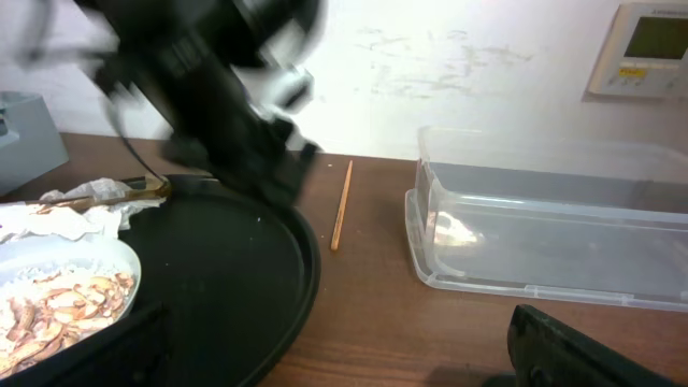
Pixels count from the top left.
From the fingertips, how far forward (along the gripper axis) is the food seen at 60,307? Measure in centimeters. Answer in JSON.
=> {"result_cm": 14.9}
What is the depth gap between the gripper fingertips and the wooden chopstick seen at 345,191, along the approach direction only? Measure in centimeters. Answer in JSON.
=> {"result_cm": 39.3}
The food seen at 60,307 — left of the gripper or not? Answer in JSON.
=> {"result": true}
